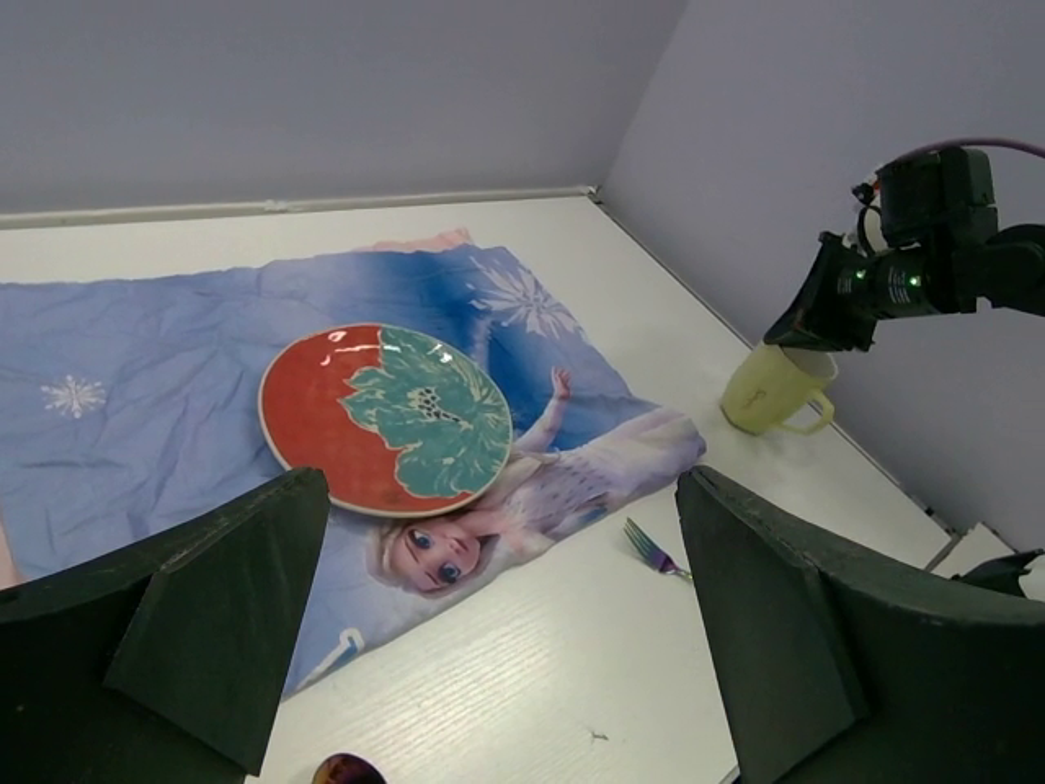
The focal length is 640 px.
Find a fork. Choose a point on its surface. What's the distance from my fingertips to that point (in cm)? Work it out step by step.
Where the fingertips would meet: at (502, 470), depth ~ 14.9 cm
Fork: at (655, 556), depth ~ 55.8 cm
Forward = object depth - fingertip depth = 55.8 - 14.9 = 40.9 cm
Right of the fingertips ~ 11.8 cm
Down from the fingertips ~ 11.9 cm
Distance = sqrt(forward**2 + right**2 + down**2) = sqrt(40.9**2 + 11.8**2 + 11.9**2) = 44.2 cm
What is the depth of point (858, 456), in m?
0.776
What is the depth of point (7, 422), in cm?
44.1
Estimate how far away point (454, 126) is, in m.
0.812
